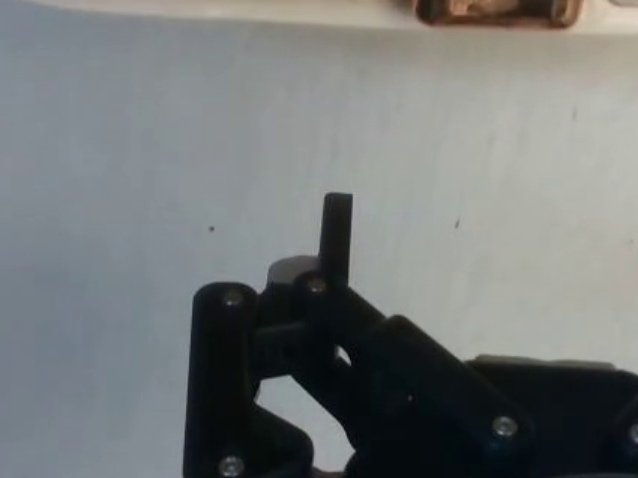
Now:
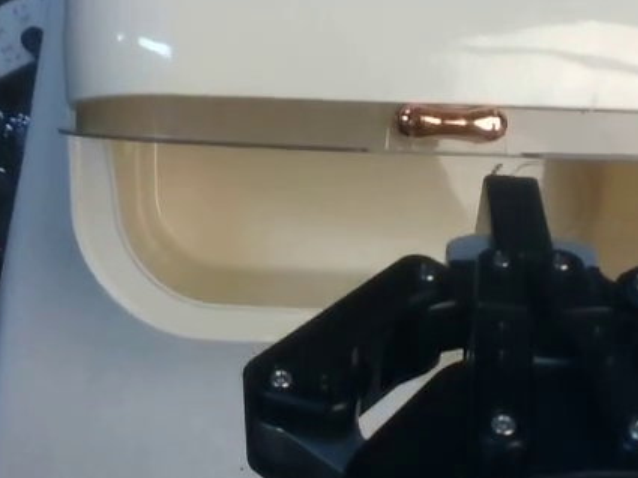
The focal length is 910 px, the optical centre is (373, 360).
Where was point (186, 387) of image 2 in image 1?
[106, 96]
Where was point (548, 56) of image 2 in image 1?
out of view
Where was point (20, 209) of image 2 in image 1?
out of view
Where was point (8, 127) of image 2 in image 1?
out of view
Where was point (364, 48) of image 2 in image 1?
out of view
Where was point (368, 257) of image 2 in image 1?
out of view
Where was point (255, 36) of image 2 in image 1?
out of view
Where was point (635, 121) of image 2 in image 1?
out of view
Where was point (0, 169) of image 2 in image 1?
out of view
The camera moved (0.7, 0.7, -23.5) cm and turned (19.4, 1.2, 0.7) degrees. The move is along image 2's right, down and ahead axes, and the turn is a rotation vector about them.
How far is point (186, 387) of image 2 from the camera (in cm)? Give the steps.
In image 1: (106, 96)
Lens distortion: small
Corrected for the turn = (106, 96) rotated by (-19.4, -1.2, -0.7) degrees = (94, 414)
Parallax in x = 94 − 186 = -92 px
Pixels from centre = 94 − 373 = -279 px
Depth = (focal length × move right − pixels from centre × move ahead) ÷ parallax = (910 × 0.7 − (-279) × (-23.5)) ÷ (-92) = (637 − 6556.5) ÷ (-92) = -5919.5 ÷ (-92) = 64.3 cm
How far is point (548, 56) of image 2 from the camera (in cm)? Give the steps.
In image 1: out of view, so can't triangulate
Depth by eye ≈ 35.8 cm
